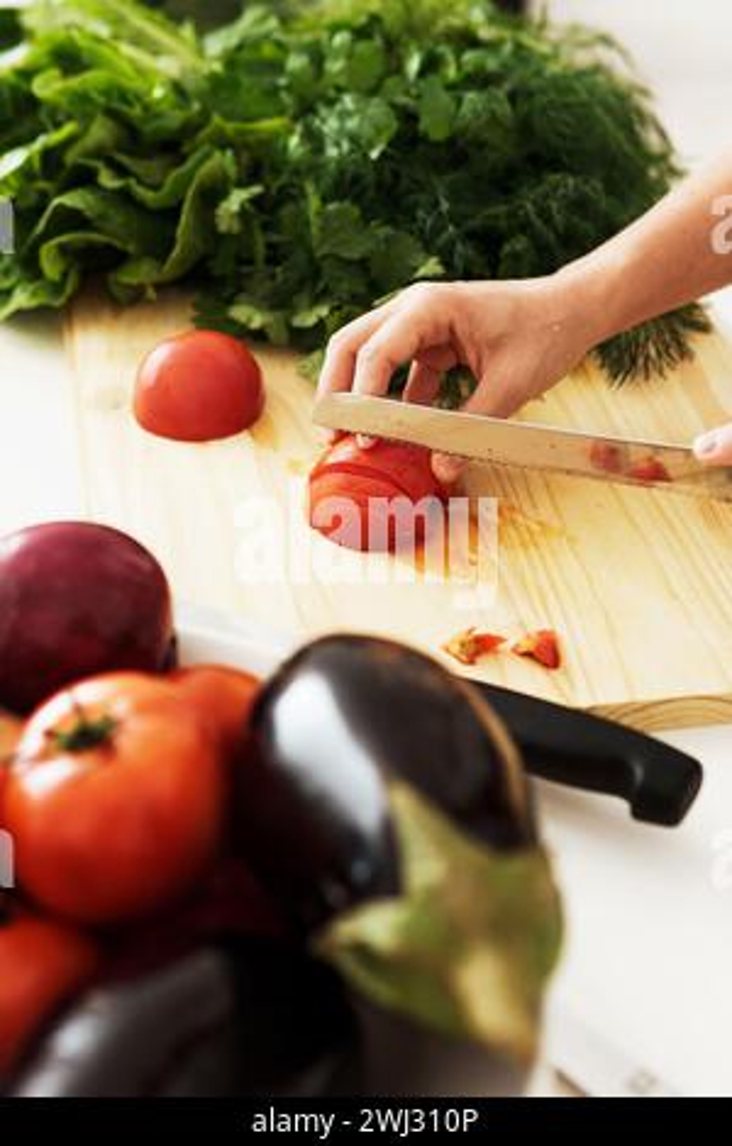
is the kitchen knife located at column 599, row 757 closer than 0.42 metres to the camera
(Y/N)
N
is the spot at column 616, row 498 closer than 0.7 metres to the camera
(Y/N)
N
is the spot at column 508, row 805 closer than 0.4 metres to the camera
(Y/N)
N
